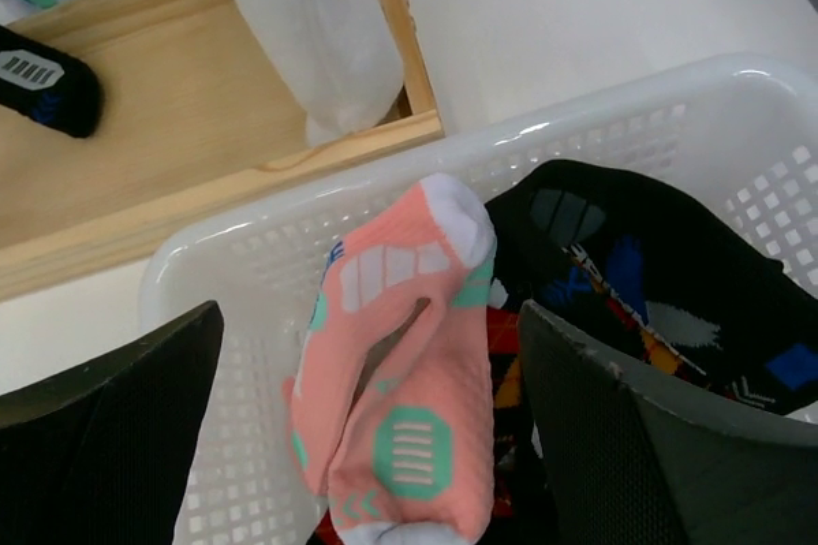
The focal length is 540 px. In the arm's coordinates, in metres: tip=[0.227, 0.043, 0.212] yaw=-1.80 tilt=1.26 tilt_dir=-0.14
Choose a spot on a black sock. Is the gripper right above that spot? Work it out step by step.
Black sock: pixel (8, 68)
Going straight down, the gripper lands at: (437, 374)
Offset right in the image ≈ -0.340 m
Offset up in the image ≈ 0.249 m
Image right, in the arm's axes = (cos(yaw), sin(yaw)) = (cos(-1.80), sin(-1.80)) = (-0.227, -0.974)
Image up, in the arm's axes = (-sin(yaw), cos(yaw)) = (0.974, -0.227)
Move = offset right · image right + offset up · image up = -0.340 · (-0.227, -0.974) + 0.249 · (0.974, -0.227) = (0.320, 0.275) m
New position = tip + move = (0.227, 0.043) + (0.320, 0.275) = (0.547, 0.318) m
Length of the move = √(0.320² + 0.275²) = 0.422 m
Lined up (within 0.02 m)? 0.422 ≥ 0.02, so no
